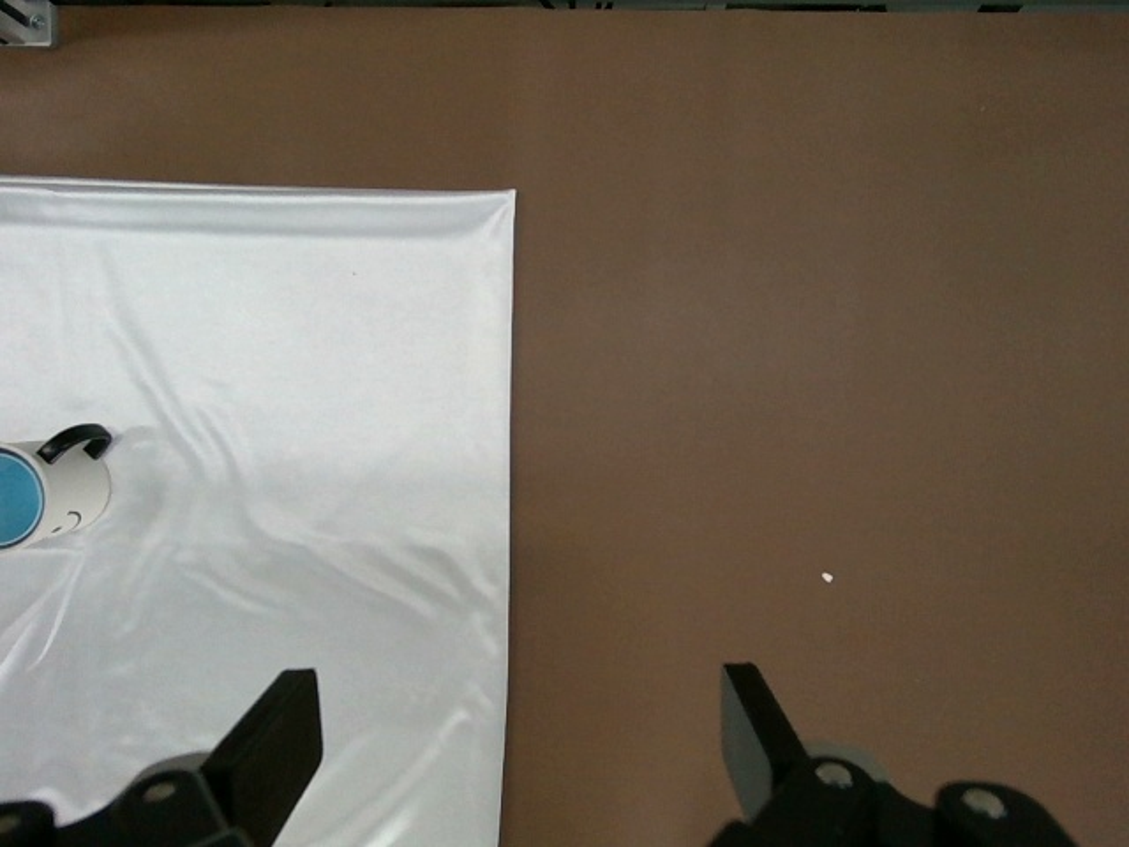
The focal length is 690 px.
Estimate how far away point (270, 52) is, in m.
0.624
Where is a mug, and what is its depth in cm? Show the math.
Position in the image: (69, 486)
Edges: (56, 434), (56, 535)
Apparent span = 535 − 434 = 101 px
Physical span ≈ 8.7 cm
Distance from the camera = focal length × physical span ÷ apparent span = 690 × 8.7 ÷ 101 = 59.4 cm
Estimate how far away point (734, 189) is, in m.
0.629
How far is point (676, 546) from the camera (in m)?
0.649
